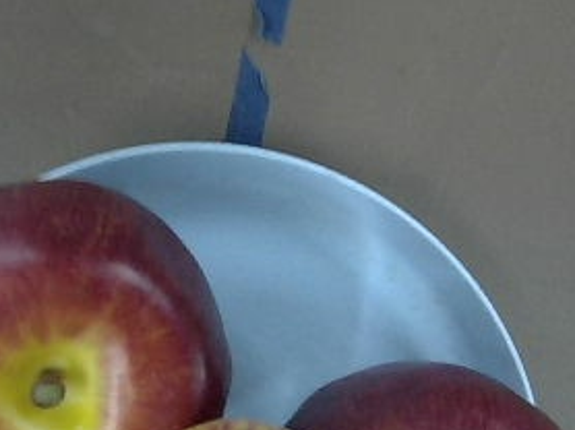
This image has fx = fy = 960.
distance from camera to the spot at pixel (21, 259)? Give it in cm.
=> 18.6
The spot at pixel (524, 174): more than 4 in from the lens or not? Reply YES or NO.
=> YES
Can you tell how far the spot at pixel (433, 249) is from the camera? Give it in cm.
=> 24.6
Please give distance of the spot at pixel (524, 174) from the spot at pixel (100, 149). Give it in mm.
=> 116
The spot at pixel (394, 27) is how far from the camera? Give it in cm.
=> 26.2
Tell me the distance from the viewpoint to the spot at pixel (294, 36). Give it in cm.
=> 25.9
